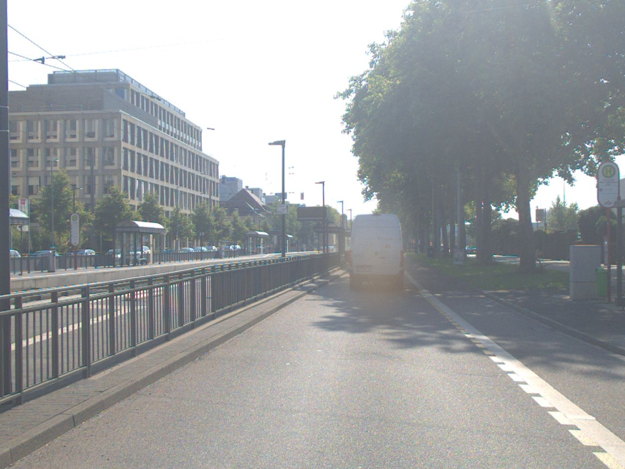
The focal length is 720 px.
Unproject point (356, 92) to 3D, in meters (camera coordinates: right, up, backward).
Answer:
(2.07, 6.35, -33.96)

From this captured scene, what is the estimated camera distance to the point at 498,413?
6.80 m

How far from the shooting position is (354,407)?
6872 millimetres

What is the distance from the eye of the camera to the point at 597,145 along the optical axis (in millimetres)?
38128

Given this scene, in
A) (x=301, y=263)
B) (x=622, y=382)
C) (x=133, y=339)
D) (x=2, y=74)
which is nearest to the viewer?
(x=2, y=74)

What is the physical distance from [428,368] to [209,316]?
4.83 m

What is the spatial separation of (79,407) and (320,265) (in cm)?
2838

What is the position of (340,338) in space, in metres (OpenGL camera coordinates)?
(0.46, -1.66, -12.08)

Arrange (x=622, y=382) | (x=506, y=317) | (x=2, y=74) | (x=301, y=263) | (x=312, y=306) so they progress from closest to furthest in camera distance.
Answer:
(x=2, y=74)
(x=622, y=382)
(x=506, y=317)
(x=312, y=306)
(x=301, y=263)

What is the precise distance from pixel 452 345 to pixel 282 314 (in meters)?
5.31

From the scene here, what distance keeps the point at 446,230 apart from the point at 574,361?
6712 cm

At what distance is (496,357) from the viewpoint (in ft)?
33.8

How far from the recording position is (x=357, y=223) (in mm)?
25288

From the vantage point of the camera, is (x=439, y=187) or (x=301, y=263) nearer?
(x=301, y=263)

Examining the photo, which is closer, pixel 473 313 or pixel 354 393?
pixel 354 393

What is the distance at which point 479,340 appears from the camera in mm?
12235

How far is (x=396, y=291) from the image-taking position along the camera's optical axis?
82.1ft

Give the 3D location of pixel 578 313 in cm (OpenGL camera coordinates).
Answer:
(601, -170, -1640)

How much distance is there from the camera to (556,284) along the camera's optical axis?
25.6 m

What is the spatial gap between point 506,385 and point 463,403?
1183 mm

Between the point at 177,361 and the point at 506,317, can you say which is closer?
the point at 177,361

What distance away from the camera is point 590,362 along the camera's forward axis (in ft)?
33.4

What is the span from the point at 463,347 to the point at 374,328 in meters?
2.63
